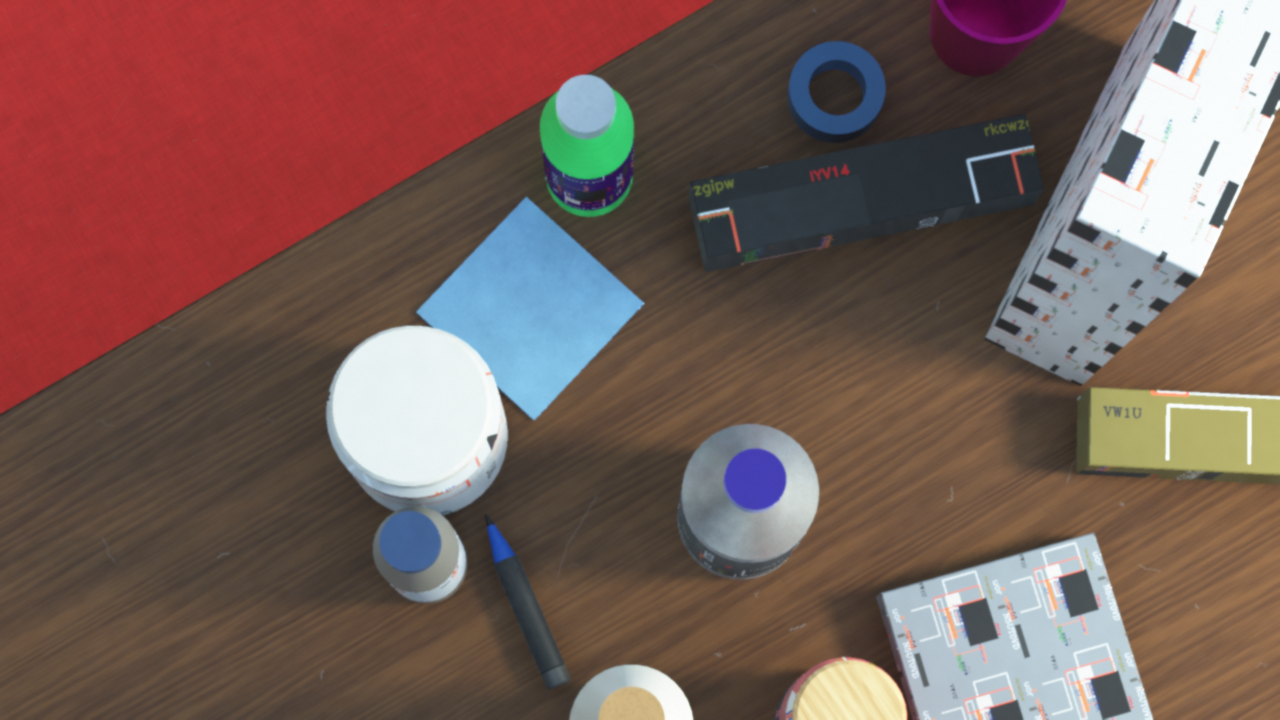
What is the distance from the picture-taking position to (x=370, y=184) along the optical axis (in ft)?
7.465

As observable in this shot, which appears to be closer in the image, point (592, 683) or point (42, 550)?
point (592, 683)

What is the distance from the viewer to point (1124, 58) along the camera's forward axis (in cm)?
135.6

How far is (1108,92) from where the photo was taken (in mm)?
1350

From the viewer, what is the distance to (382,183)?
2276mm

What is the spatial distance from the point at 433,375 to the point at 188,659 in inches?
8.80

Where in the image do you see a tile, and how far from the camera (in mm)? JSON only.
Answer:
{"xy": [531, 307], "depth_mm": 1391}

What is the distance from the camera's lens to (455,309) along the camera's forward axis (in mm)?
1391

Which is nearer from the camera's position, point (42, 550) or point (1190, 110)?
point (1190, 110)

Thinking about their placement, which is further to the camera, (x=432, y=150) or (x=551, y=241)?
(x=432, y=150)

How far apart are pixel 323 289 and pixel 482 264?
0.292 ft

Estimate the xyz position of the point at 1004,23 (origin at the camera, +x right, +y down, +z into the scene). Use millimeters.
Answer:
(205, -189, 1421)

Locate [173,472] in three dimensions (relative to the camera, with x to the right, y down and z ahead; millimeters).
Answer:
(-254, 61, 1376)

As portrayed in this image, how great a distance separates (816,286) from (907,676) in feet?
0.727

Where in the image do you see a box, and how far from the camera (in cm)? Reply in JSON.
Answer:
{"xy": [1145, 183], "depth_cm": 110.9}

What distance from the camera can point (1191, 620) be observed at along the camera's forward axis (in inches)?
53.80

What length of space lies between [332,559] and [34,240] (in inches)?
39.16

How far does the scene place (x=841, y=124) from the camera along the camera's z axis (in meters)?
1.394

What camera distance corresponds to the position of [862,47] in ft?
4.665
